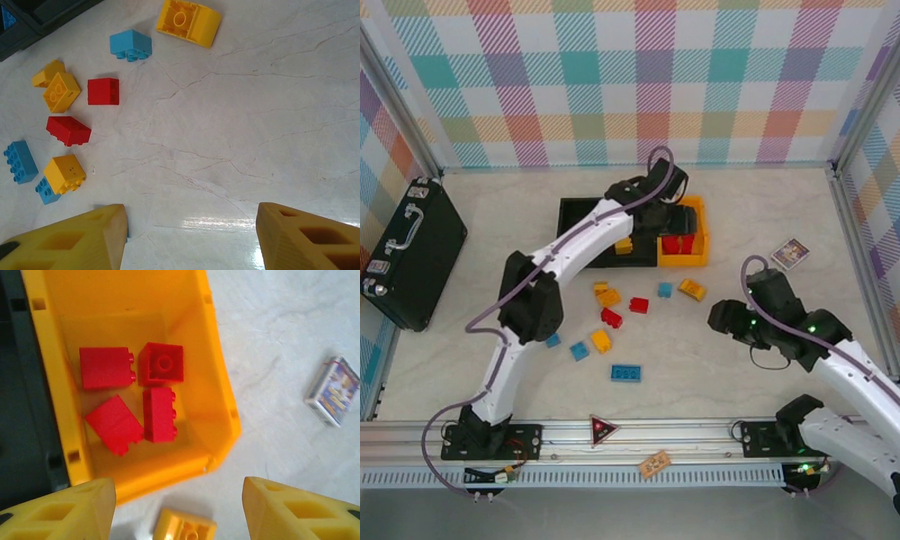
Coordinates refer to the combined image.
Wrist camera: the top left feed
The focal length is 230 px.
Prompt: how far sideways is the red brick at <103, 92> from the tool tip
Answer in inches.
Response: Roughly 4.0 inches to the left for the red brick at <103, 92>.

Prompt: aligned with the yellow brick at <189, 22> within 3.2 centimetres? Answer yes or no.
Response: no

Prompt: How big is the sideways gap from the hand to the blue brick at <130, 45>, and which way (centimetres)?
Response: From here, 5.8 centimetres to the left.

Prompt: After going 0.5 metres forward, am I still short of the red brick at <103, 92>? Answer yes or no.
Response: no

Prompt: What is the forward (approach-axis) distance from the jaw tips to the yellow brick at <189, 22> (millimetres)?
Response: 169 millimetres ahead.

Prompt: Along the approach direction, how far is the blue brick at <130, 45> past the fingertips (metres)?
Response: Something like 0.176 metres.

